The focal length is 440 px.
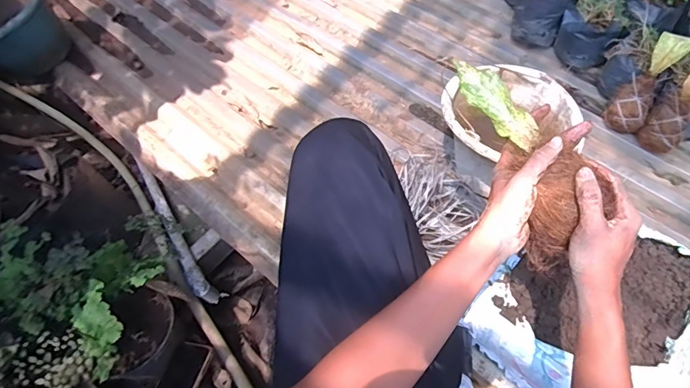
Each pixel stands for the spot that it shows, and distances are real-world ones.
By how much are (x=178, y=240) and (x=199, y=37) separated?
612 millimetres

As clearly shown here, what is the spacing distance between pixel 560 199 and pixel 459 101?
0.46 metres

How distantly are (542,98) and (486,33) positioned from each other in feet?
1.30

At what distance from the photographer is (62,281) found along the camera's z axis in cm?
75.7

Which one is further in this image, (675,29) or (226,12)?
(226,12)

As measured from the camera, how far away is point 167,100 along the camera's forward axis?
112.8cm

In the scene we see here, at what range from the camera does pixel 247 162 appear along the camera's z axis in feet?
3.28

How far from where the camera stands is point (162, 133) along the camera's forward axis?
1.08 metres

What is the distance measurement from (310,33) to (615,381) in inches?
41.48

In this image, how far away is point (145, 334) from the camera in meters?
0.74

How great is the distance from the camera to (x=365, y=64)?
1.09 meters

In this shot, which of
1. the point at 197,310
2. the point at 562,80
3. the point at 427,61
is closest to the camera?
the point at 197,310

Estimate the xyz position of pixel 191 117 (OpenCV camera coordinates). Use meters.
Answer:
(-0.359, -0.182, 1.110)

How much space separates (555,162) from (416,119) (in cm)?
57.4

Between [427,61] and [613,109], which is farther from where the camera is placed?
[427,61]

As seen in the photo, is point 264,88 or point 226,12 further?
point 226,12

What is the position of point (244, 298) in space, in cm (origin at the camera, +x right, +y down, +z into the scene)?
(-20.1, 21.6, 93.8)

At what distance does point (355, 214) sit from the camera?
49.8cm

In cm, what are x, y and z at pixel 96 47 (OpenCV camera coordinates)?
(-62.5, -37.5, 122.4)

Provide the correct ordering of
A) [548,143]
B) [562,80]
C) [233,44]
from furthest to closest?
[233,44] > [562,80] > [548,143]

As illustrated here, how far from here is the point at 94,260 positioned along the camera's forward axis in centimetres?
74.2

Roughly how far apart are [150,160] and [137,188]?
0.10m

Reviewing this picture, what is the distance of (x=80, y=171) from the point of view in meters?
0.87
